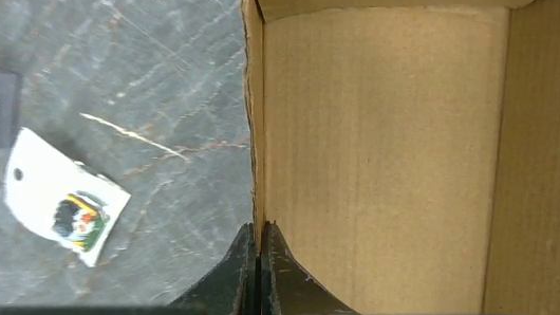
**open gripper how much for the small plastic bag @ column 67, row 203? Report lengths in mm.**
Best guess: 67 millimeters.

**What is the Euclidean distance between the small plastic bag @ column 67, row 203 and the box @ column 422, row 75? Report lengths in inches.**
Approximately 7.1 inches.

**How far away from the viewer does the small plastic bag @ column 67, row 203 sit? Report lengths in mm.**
Depth: 216 millimeters.

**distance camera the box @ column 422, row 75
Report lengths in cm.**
The depth is 14.3 centimeters.

